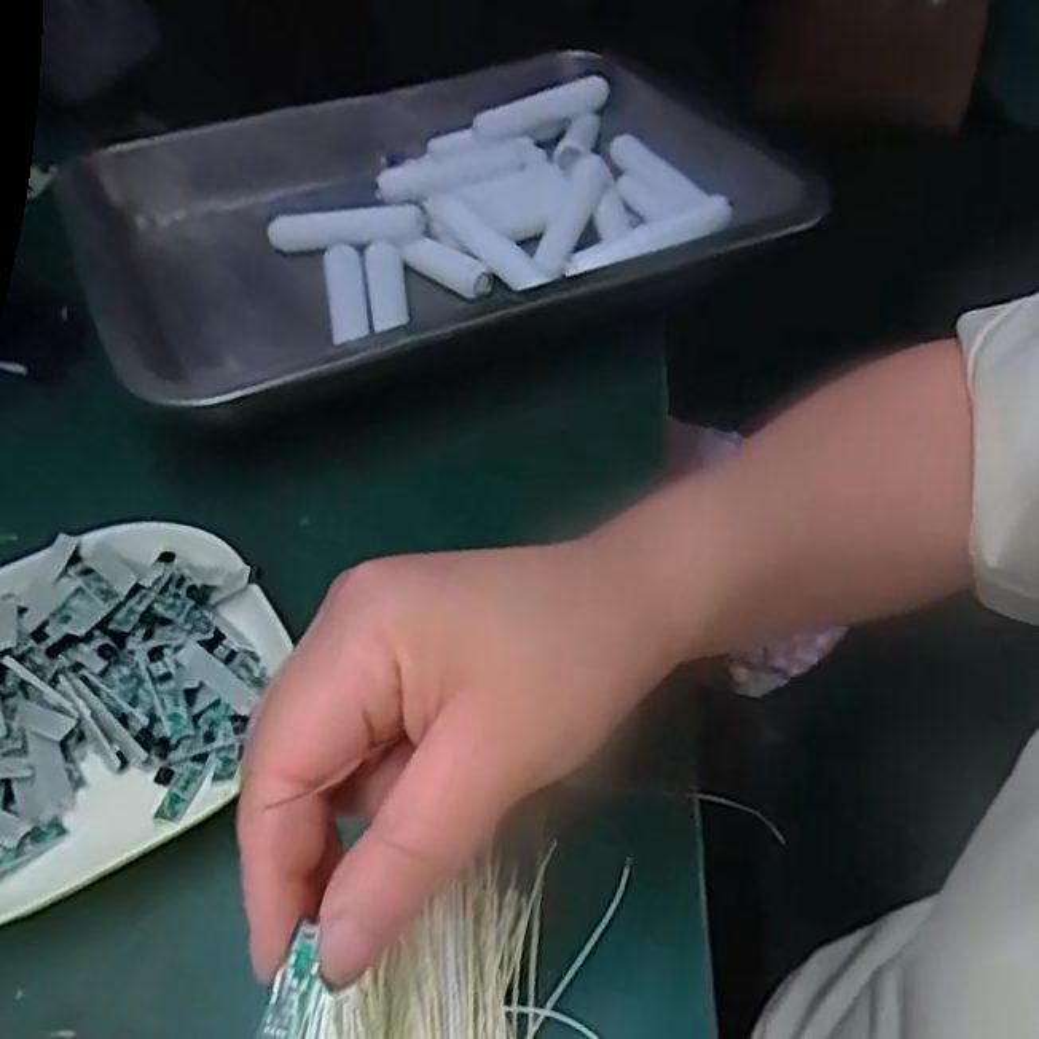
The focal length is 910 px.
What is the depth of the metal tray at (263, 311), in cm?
47.9
